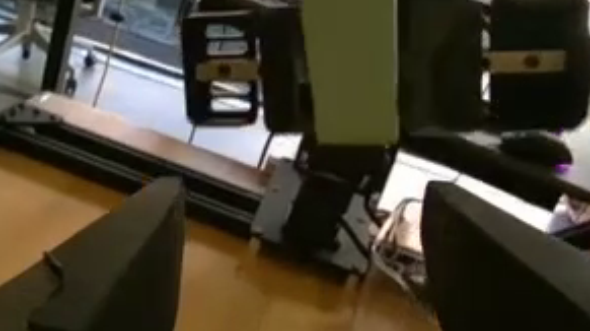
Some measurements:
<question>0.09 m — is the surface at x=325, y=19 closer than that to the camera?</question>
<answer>no</answer>
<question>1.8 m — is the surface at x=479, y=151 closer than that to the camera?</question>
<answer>yes</answer>
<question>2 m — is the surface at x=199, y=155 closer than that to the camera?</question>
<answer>yes</answer>
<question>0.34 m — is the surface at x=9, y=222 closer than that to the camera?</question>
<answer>no</answer>
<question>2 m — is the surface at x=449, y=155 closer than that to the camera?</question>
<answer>yes</answer>
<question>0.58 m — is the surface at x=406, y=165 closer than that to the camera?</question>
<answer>no</answer>
